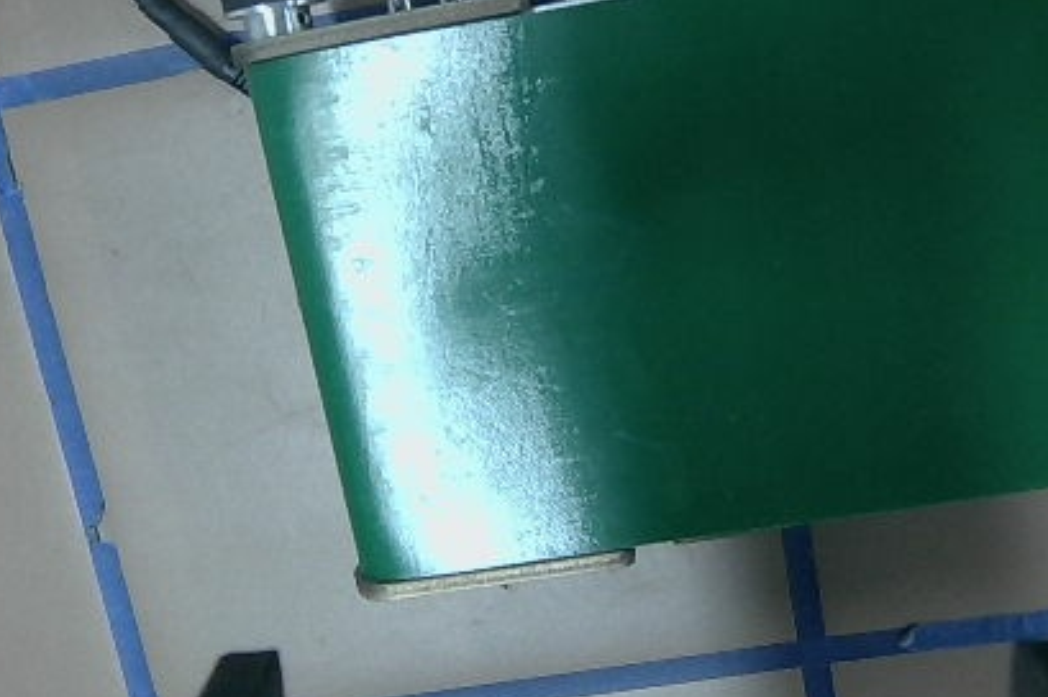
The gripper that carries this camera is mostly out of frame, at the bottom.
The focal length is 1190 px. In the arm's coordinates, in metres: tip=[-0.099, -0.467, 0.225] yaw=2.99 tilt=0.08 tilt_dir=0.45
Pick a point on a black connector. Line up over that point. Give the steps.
Black connector: pixel (160, 3)
Where the gripper would land: (635, 361)
Error right in the image ≈ -0.149 m
Error up in the image ≈ 0.102 m
Image right, in the arm's axes = (cos(yaw), sin(yaw)) = (cos(2.99), sin(2.99)) = (-0.989, 0.151)
Image up, in the arm's axes = (-sin(yaw), cos(yaw)) = (-0.151, -0.989)
Move = error right * image right + error up * image up = -0.149 * (-0.989, 0.151) + 0.102 * (-0.151, -0.989) = (0.132, -0.123) m
New position = tip + move = (-0.099, -0.467) + (0.132, -0.123) = (0.033, -0.590) m
Distance to move = sqrt(0.132^2 + (-0.123)^2) = 0.180 m
Already lined up (within 0.02 m)? 0.180 >= 0.02, so no
